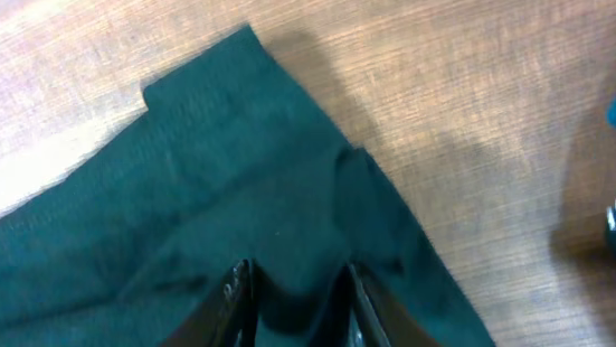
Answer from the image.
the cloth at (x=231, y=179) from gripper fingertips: 7 cm
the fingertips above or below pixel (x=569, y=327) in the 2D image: above
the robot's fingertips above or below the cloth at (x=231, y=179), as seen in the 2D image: below
